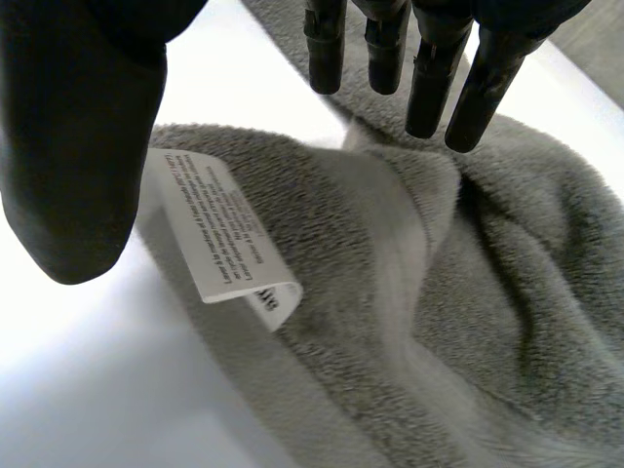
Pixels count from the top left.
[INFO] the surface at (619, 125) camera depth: 55.3 centimetres.
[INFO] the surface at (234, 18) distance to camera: 29.1 centimetres.
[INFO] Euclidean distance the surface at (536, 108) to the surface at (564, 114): 5.8 centimetres.
